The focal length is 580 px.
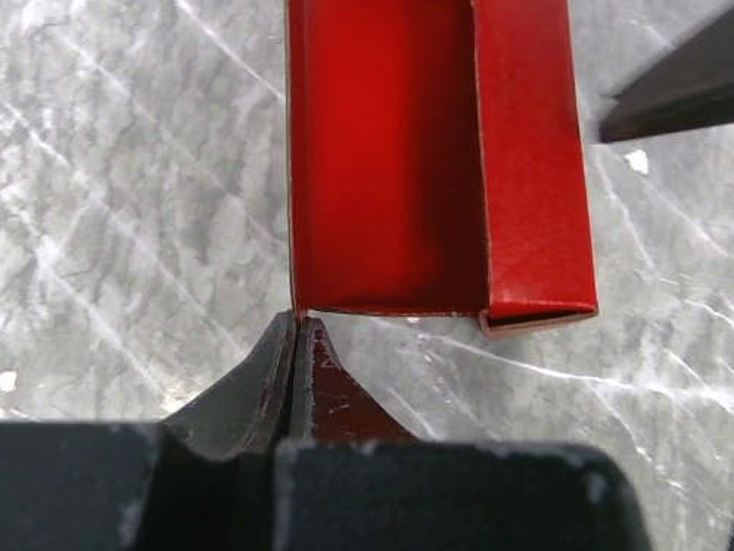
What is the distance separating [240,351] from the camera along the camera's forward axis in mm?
200

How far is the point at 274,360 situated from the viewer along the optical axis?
110mm

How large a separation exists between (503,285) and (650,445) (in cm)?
11.8

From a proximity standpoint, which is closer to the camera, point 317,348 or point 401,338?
point 317,348

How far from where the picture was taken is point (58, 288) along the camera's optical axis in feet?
0.64

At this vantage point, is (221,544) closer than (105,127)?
Yes

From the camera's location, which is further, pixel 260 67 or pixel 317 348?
pixel 260 67

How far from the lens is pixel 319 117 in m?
0.18

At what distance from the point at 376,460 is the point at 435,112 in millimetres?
183

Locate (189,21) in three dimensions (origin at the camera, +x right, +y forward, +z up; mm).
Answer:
(-68, 214, 97)

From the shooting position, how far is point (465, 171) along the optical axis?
206mm

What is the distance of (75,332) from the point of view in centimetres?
19.3

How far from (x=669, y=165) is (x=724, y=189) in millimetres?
23

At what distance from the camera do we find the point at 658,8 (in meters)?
0.24

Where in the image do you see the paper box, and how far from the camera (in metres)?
[386,142], 0.189 metres

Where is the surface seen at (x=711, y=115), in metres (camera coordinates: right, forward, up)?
(0.059, 0.103, 0.028)

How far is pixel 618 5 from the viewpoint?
23.8cm

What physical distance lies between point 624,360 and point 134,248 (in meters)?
0.18
